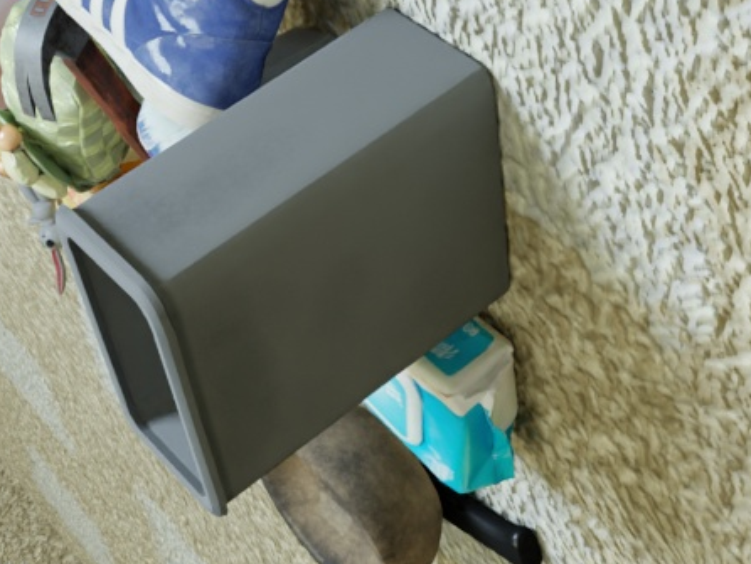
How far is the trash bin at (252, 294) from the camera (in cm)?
83.9
